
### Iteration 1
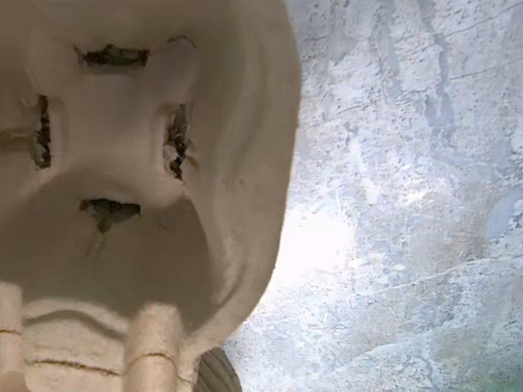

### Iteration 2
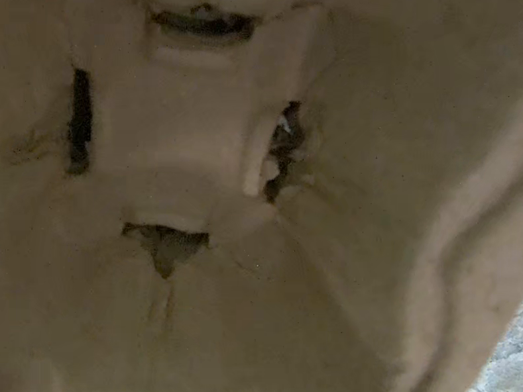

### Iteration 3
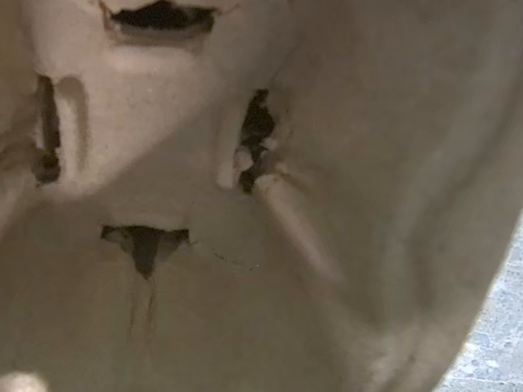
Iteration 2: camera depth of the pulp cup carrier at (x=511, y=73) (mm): 68
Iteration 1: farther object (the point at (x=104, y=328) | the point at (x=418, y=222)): point at (x=418, y=222)
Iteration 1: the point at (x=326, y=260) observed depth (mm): 198
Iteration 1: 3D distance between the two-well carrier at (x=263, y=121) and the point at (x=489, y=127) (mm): 110
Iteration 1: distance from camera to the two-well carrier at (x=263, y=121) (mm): 107
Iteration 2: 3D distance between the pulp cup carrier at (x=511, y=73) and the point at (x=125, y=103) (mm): 71
